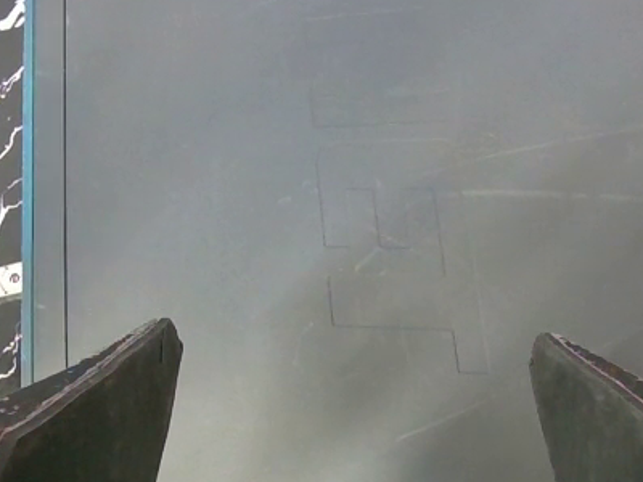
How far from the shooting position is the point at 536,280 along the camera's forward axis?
0.186m

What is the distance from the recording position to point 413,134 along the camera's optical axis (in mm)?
209

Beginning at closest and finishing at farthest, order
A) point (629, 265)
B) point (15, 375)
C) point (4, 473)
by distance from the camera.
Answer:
point (4, 473) → point (629, 265) → point (15, 375)

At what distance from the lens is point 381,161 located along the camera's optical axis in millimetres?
211

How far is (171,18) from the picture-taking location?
0.252 metres

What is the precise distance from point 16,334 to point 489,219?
8.85 inches

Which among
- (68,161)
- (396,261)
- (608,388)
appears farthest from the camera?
(68,161)

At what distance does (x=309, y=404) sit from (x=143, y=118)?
0.413ft

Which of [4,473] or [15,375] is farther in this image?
[15,375]

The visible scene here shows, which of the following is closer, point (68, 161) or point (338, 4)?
point (338, 4)

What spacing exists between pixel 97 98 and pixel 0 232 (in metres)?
0.103

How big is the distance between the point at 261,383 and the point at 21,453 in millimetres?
128

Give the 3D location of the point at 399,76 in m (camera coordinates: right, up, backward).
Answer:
(0.027, 0.056, -0.215)

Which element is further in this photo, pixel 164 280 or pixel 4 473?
pixel 164 280

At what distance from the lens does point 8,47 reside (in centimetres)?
33.6

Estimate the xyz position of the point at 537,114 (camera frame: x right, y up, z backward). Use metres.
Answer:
(0.068, 0.040, -0.197)

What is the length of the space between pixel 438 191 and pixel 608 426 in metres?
0.113

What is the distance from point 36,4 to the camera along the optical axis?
0.904ft

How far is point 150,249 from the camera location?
0.761 feet

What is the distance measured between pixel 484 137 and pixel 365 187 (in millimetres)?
42

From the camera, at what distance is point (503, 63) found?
0.204 m

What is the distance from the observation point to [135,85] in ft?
0.820

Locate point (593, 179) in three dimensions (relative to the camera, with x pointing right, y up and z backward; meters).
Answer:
(0.083, 0.019, -0.187)
